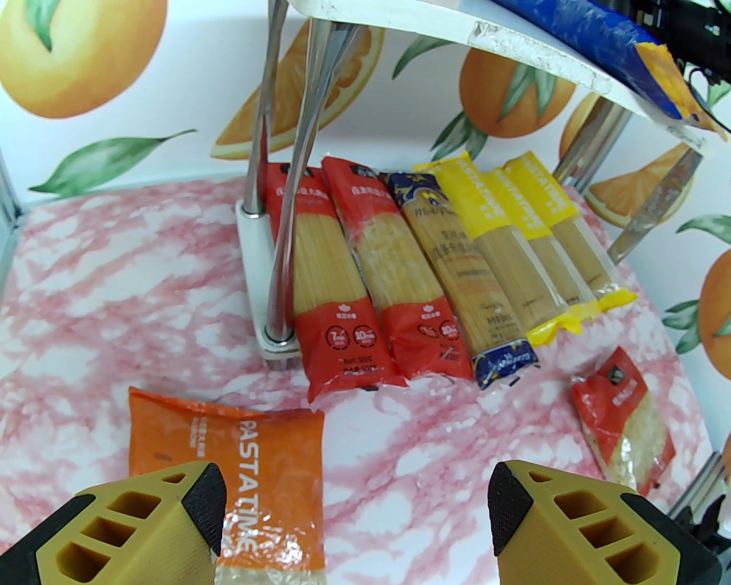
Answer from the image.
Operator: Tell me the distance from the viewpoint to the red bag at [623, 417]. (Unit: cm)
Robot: approximately 37.6 centimetres
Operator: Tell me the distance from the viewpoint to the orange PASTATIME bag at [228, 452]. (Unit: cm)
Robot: approximately 28.4 centimetres
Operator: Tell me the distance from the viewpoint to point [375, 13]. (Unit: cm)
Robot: approximately 11.4 centimetres
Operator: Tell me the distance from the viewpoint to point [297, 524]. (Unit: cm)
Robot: approximately 27.6 centimetres
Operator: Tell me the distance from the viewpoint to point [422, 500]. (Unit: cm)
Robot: approximately 33.6 centimetres
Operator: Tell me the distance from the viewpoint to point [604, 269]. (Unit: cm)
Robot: approximately 43.6 centimetres
